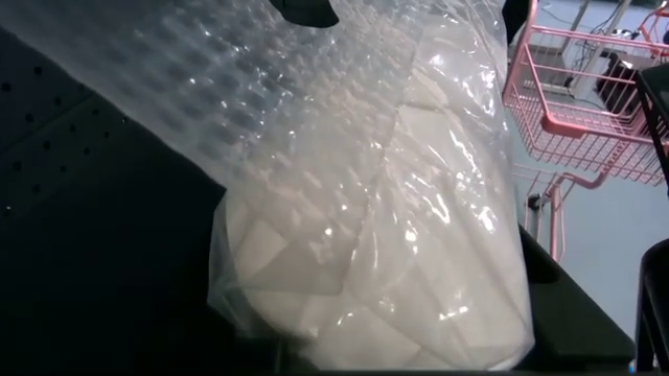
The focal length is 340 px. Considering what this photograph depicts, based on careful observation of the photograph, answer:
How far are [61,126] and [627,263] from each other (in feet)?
5.729

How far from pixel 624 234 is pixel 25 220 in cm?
186.9

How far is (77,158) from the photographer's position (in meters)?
0.288

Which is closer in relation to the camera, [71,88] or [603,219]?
[71,88]

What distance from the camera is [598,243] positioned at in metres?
1.375

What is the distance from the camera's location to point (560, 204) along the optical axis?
136.1cm

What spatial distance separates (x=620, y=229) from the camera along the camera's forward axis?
144.9cm

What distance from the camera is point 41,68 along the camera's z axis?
0.243 meters

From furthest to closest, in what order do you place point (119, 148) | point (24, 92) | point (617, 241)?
point (617, 241) → point (119, 148) → point (24, 92)

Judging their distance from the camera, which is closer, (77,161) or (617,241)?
(77,161)

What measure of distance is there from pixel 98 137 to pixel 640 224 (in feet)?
6.360

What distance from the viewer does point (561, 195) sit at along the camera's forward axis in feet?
4.539

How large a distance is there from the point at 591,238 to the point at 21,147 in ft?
5.639

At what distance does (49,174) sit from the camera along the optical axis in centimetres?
27.0

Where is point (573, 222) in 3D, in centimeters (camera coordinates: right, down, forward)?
(99.5, 12.1, 142.6)

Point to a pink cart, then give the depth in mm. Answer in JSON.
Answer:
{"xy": [586, 94], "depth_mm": 1938}

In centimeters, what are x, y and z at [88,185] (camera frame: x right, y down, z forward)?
(-20.5, -0.7, 28.7)

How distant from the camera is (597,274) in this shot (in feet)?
4.184
